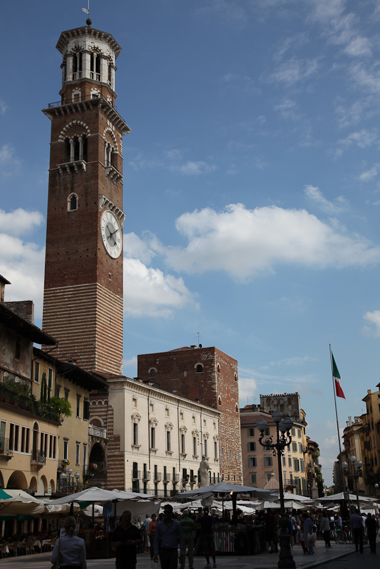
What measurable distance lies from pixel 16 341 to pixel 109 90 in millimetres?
32546

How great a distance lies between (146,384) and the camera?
46.0 m

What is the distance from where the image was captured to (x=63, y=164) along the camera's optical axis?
50156 mm

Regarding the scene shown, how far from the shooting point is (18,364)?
2773cm

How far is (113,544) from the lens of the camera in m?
10.1

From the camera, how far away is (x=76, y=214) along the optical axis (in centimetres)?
4859

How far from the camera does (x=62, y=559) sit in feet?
27.6

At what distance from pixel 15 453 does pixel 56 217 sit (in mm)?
27148

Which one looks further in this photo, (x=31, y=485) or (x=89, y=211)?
(x=89, y=211)

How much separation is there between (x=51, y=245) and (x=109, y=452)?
17.0m

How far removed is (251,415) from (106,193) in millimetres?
36813

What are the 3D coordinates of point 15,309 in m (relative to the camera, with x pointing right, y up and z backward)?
(-9.45, -1.37, -33.22)

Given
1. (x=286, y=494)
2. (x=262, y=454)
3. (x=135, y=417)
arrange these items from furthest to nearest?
(x=262, y=454) > (x=135, y=417) > (x=286, y=494)

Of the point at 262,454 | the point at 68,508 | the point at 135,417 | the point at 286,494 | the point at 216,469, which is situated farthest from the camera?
the point at 262,454

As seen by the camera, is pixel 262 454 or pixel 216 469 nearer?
pixel 216 469

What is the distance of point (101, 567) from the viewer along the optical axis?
16859 mm

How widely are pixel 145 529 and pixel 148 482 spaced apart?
60.0ft

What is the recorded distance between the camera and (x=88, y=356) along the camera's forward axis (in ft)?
146

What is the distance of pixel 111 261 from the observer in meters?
49.4

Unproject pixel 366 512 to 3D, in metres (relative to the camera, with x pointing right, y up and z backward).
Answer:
(10.67, -13.83, -37.16)

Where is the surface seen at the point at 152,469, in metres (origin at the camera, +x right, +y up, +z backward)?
(-2.73, -13.69, -45.25)

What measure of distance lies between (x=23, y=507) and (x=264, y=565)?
9218 millimetres

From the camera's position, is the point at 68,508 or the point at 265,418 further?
the point at 265,418
